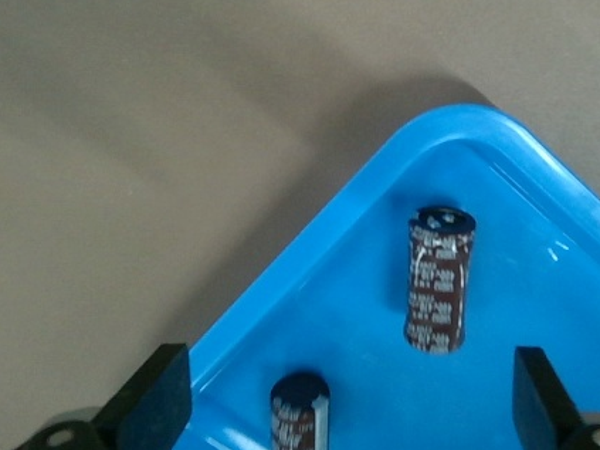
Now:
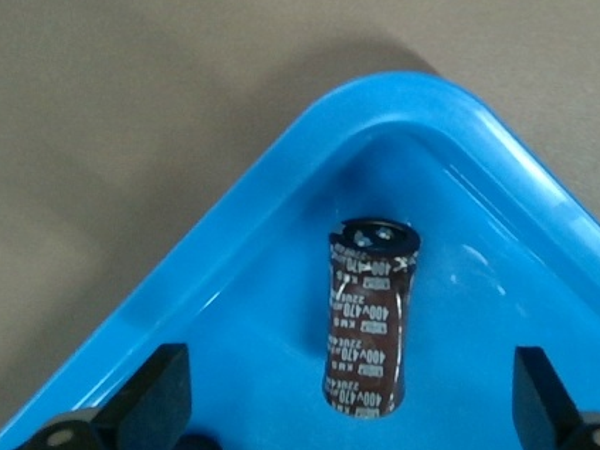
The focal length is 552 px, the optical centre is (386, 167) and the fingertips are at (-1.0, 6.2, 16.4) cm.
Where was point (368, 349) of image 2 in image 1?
[439, 303]
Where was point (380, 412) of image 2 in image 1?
[449, 349]
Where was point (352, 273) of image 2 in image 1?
[428, 247]
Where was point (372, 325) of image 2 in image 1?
[443, 285]
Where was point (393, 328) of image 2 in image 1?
[457, 287]
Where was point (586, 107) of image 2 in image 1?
[599, 118]
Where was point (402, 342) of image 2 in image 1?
[463, 298]
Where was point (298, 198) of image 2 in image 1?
[386, 197]
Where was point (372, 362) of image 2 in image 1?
[442, 312]
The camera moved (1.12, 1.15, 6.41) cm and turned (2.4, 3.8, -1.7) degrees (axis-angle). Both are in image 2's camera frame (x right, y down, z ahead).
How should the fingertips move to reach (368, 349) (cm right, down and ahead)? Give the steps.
In image 1: (439, 303)
Lens distortion: small
Without the rotation = (439, 303) rotated by (-2.4, -3.8, 1.7) degrees = (398, 328)
Shift in x = 398 − 368 = 30 px
Pixels from centre = 398 − 386 = 12 px
Depth = (focal length × move right − pixels from centre × move ahead) ÷ shift = (552 × 1.12 − 12 × 6.41) ÷ 30 = (618.24 − 76.92) ÷ 30 = 541.32 ÷ 30 = 18.0 cm
Right of the camera = (x − centre x) × depth ÷ focal length = (368 − 386) × 18.0 ÷ 552 = -0.6 cm
Down from the camera = (y − centre y) × depth ÷ focal length = (349 − 167) × 18.0 ÷ 552 = 5.9 cm
Offset = (right, down, depth) − fingertips = (-0.6, 5.9, 18.0) − (-1.0, 6.2, 16.4) = (0.4, -0.3, 1.6) cm
Between the fingers? no
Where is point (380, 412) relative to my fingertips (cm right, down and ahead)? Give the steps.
In image 1: (449, 349)
Lens distortion: small
Without the rotation = (449, 349) rotated by (-2.4, -3.8, 1.7) degrees = (407, 375)
Shift in y = 375 − 412 = -37 px
Pixels from centre = 375 − 167 = 208 px
Depth = (focal length × move down − pixels from centre × move ahead) ÷ shift = (552 × 1.15 − 208 × 6.41) ÷ (-37) = (634.8 − 1333.28) ÷ (-37) = -698.48 ÷ (-37) = 18.9 cm
Right of the camera = (x − centre x) × depth ÷ focal length = (380 − 386) × 18.9 ÷ 552 = -0.2 cm
Down from the camera = (y − centre y) × depth ÷ focal length = (412 − 167) × 18.9 ÷ 552 = 8.4 cm
Offset = (right, down, depth) − fingertips = (-0.2, 8.4, 18.9) − (-1.0, 6.2, 16.4) = (0.8, 2.2, 2.5) cm
Between the fingers? no
